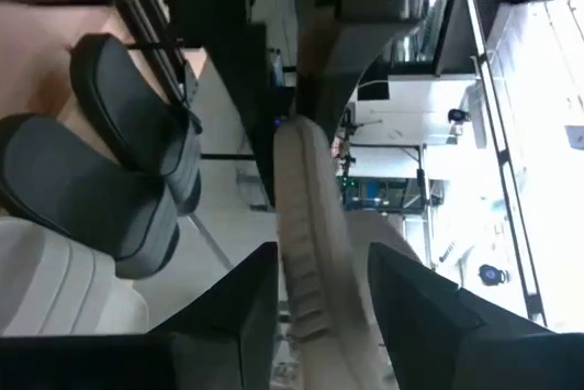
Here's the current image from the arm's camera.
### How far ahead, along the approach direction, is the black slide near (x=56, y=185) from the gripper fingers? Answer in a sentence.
Only counting the approach direction, the black slide near (x=56, y=185) is forward of the fingertip plane by 19.2 centimetres.

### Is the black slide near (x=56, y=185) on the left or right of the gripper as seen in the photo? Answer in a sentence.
Aligning the TCP with the black slide near (x=56, y=185) requires a shift to the left.

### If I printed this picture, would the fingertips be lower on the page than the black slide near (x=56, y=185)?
Yes.

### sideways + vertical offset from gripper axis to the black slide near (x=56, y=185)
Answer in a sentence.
The sideways and vertical offset from the gripper's axis to the black slide near (x=56, y=185) is 21.8 centimetres to the left and 4.4 centimetres down.

